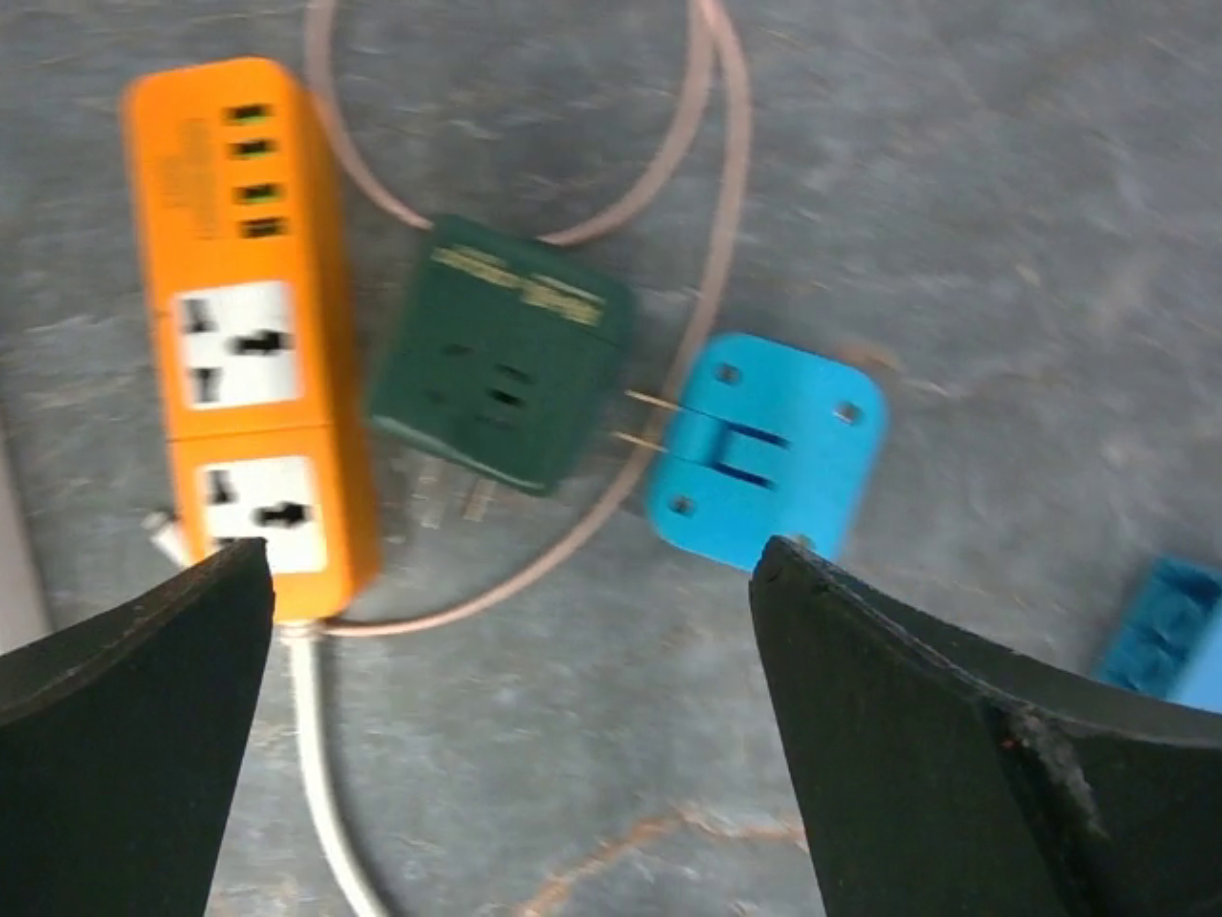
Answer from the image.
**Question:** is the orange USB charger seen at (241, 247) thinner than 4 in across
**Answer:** Yes

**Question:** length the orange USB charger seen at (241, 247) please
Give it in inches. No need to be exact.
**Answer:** Approx. 6 in

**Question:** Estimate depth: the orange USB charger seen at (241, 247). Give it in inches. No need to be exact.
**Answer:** Approx. 9 in

